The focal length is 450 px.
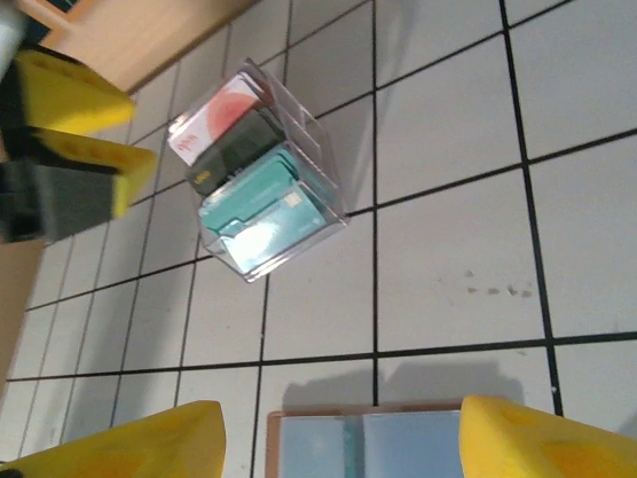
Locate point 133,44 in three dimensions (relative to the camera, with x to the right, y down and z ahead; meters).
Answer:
(-0.254, -0.267, 0.633)

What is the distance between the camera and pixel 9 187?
0.212m

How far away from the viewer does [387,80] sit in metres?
0.344

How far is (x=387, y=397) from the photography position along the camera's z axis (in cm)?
26.0

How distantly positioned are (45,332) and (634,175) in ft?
2.170

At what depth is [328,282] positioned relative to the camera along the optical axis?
31.7 cm

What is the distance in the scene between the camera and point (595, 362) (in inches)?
7.84

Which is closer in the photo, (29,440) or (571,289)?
(571,289)

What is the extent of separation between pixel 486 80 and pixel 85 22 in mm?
552

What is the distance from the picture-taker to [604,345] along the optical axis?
19.9 cm

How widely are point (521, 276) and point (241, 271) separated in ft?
0.689

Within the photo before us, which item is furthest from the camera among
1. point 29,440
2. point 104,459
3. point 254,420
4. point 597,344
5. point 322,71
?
point 29,440

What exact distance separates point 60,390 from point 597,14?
0.609 m

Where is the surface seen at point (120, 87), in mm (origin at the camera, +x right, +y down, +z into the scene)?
(-305, -233, 712)

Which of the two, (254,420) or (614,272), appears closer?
(614,272)

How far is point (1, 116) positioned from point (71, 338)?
39.4 centimetres

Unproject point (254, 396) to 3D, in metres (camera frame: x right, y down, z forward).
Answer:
(-0.046, 0.114, 0.326)

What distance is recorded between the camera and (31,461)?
0.220ft

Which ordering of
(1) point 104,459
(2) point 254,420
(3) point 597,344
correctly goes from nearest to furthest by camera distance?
(1) point 104,459 < (3) point 597,344 < (2) point 254,420

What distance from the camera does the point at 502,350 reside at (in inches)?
8.93

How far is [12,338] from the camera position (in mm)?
677

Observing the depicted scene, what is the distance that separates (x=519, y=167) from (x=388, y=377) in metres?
0.142
